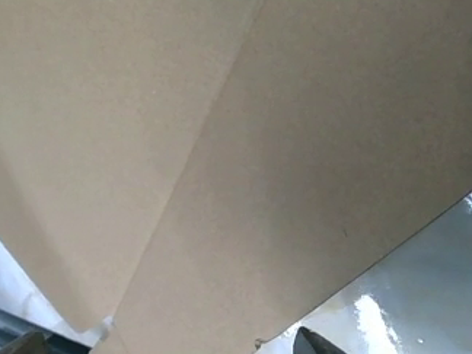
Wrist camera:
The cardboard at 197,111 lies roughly 6 cm from the fingertips.
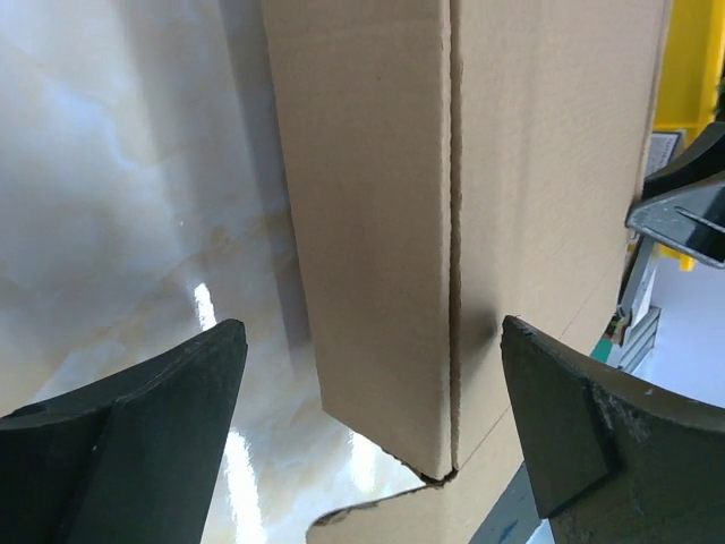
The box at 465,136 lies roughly 7 cm from the fingertips.
